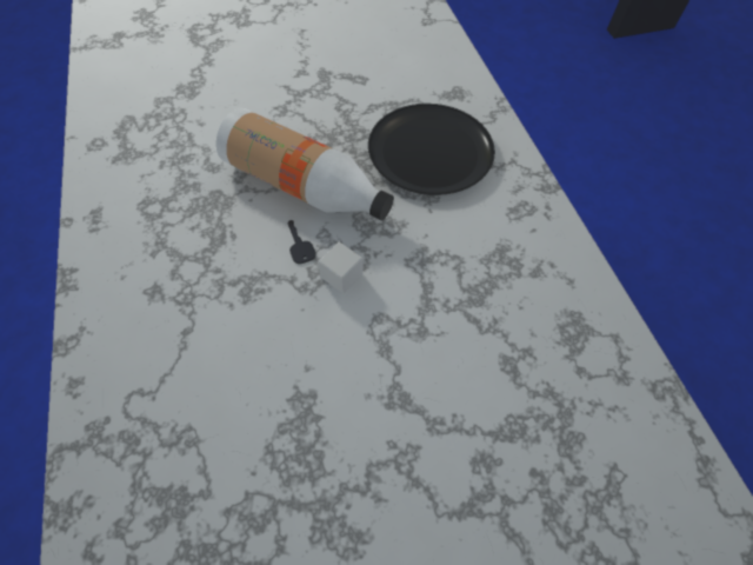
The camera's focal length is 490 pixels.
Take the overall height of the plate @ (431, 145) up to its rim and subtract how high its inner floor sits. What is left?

Roughly 1.0 centimeters

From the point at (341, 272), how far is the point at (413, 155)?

Roughly 20.8 centimeters

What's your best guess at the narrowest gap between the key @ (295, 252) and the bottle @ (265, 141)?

Roughly 2.4 centimeters

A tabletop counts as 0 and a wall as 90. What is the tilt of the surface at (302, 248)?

Roughly 0°

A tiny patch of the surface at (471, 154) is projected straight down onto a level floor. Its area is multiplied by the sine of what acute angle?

Roughly 90°

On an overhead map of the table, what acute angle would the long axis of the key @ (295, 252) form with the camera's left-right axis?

Roughly 68°

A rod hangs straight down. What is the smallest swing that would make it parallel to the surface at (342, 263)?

Roughly 90°

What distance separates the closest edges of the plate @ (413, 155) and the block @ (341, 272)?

Roughly 11.3 centimeters

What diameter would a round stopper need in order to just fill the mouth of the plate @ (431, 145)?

Roughly 15.1 centimeters

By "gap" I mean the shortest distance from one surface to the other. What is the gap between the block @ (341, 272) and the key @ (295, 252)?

Roughly 2.1 centimeters

